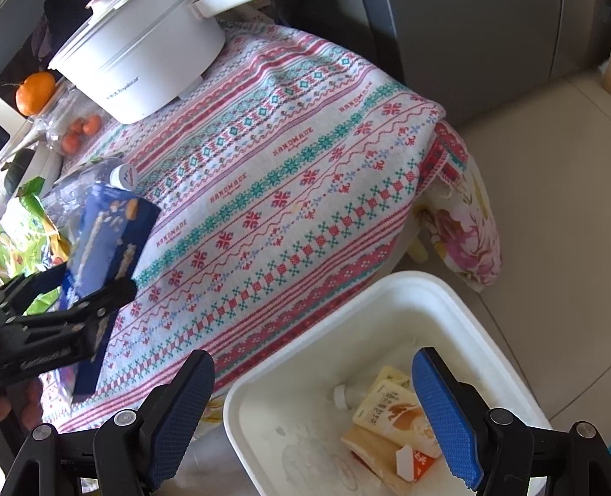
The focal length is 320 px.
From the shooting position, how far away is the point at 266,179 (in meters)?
0.268

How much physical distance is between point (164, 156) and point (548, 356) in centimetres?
61.7

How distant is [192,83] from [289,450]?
47.0 centimetres

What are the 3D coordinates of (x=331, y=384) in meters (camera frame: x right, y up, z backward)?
(0.034, -0.181, -0.399)

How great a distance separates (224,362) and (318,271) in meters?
0.107

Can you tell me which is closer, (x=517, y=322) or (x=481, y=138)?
(x=517, y=322)

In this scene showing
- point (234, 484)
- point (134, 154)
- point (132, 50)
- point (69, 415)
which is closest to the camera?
point (69, 415)

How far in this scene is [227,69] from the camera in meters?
0.379

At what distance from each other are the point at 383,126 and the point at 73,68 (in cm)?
38.6

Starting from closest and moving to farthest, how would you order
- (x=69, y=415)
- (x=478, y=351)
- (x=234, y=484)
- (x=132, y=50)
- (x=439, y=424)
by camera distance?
(x=439, y=424), (x=478, y=351), (x=69, y=415), (x=132, y=50), (x=234, y=484)

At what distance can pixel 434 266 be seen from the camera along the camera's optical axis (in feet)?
1.485

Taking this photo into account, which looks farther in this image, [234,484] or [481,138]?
[481,138]

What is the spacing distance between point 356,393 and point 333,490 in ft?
0.517

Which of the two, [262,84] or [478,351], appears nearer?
[478,351]

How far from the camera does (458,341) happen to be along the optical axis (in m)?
0.255

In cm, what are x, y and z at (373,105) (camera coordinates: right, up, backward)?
(5.4, 11.7, -24.2)

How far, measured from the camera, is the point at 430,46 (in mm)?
368

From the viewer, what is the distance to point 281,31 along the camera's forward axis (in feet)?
1.276

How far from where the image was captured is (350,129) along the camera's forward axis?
0.249 meters

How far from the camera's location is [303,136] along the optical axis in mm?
272

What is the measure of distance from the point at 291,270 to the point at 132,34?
339 millimetres

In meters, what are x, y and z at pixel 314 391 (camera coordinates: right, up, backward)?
(0.010, -0.175, -0.366)

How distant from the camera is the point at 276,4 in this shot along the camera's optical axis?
58.7cm
